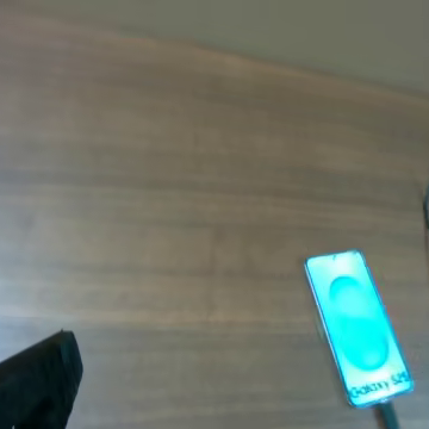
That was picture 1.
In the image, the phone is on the right.
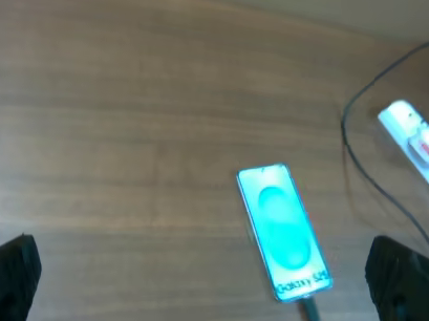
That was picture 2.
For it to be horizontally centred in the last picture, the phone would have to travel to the left.
